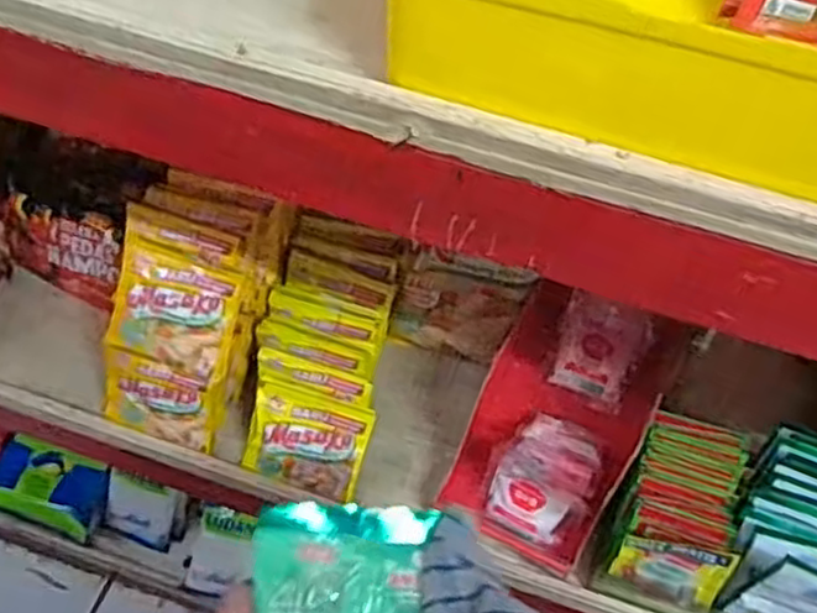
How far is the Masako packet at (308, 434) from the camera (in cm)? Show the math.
Edge pixels: (249, 425), (365, 458)
True size: about 8.9 cm
Size in the image = sqrt((365 - 249)^2 + (458 - 425)^2) = 121 px
Focal length: about 870 px
Distance = focal length * true size / size in the image = 870 * 8.9 / 121 = 64.0 cm
